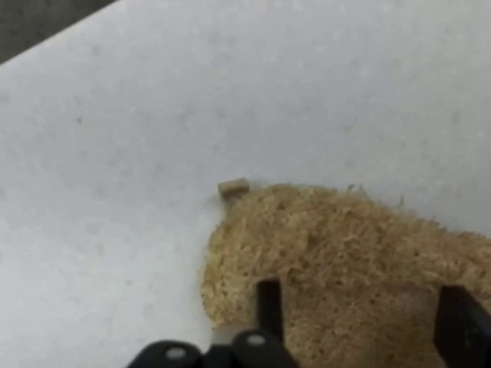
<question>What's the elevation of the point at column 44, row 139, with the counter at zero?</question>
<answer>Its height is 0.000 m.</answer>
